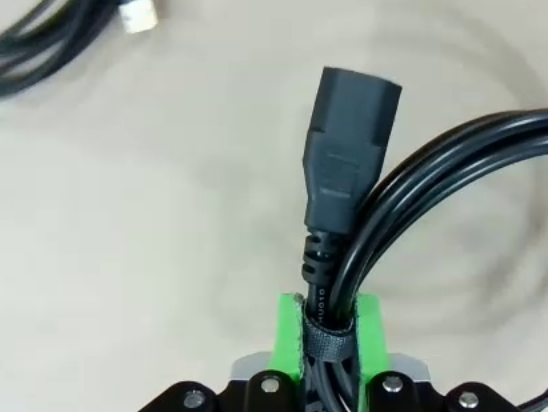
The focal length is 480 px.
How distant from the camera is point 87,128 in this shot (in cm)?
21.1

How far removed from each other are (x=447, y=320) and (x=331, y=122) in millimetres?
152

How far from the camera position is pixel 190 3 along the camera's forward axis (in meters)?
0.189

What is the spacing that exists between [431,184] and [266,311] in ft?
0.440

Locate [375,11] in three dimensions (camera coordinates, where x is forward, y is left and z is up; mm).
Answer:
(184, -40, 79)

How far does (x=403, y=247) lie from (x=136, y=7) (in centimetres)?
15.7

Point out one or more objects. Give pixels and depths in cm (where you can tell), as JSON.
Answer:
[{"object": "coiled power cord", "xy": [527, 122]}, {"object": "plug", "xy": [348, 135], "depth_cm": 12.1}]

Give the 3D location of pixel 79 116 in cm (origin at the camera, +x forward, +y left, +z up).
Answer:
(20.9, 9.0, 4.0)

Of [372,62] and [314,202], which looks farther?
[372,62]

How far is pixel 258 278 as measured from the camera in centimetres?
22.9

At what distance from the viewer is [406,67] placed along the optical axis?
0.190 m

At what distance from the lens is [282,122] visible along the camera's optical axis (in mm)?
203

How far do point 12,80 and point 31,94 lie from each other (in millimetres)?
12

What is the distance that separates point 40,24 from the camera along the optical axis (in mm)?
194

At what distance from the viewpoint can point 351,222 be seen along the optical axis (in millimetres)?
126

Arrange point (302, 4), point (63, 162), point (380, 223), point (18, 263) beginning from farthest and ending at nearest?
point (18, 263), point (63, 162), point (302, 4), point (380, 223)

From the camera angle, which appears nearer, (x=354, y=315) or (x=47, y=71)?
(x=354, y=315)

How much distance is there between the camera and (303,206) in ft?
0.703
